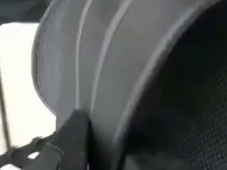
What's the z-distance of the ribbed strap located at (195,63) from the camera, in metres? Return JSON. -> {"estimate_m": 0.142}
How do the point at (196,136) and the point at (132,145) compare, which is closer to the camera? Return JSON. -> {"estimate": "point at (132,145)"}
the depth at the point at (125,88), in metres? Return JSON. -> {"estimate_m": 0.080}
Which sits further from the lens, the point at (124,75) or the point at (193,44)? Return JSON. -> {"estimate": "point at (193,44)"}
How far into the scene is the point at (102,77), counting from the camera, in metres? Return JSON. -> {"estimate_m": 0.094}
